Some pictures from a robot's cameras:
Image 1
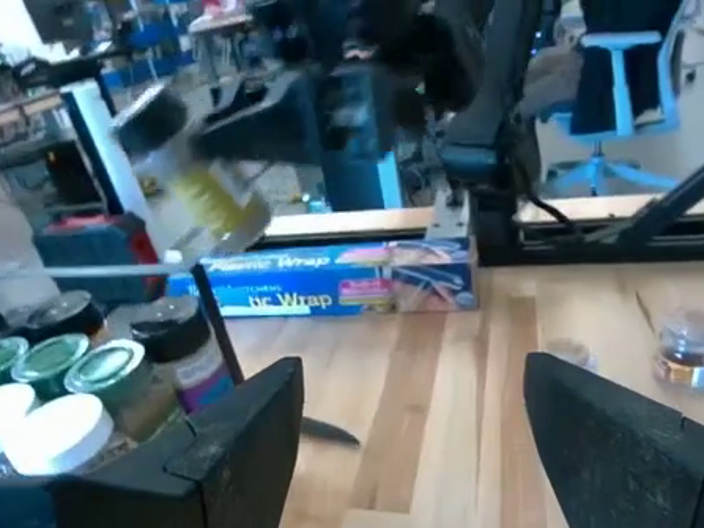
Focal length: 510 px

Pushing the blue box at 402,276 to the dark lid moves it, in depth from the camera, closer
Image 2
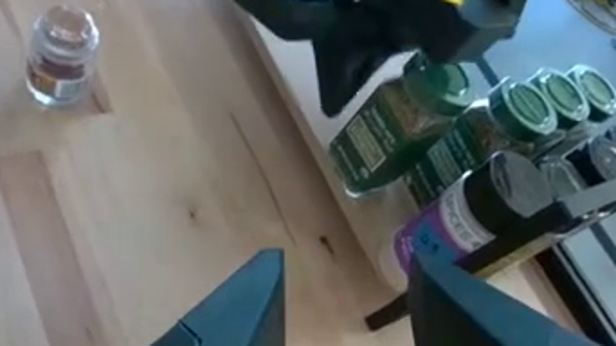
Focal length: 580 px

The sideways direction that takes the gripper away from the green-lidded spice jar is left.
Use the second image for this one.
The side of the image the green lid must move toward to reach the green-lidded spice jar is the left.
